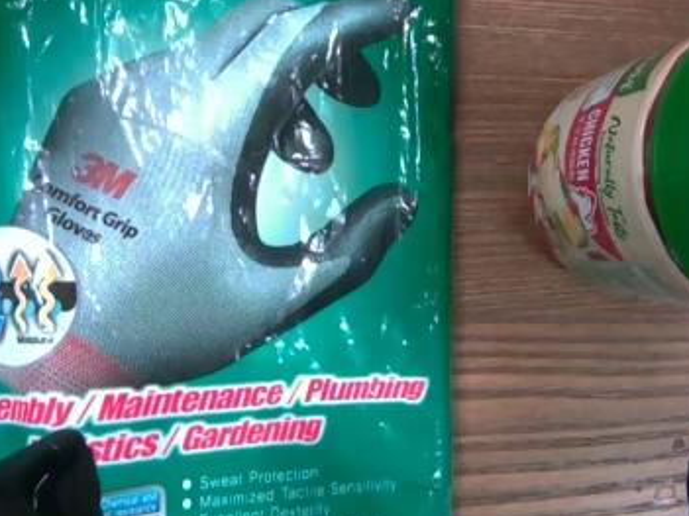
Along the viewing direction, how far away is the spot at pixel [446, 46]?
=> Around 6.8 inches
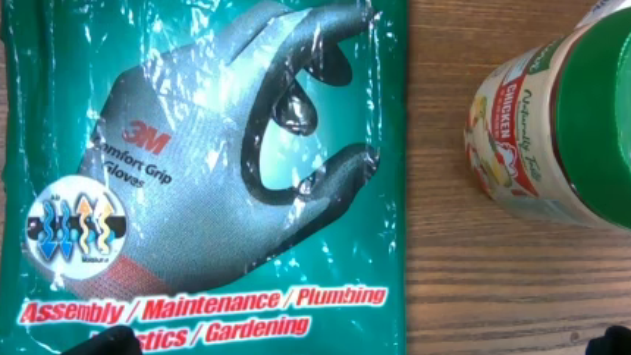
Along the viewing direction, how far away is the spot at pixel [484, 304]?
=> Around 7.5 inches
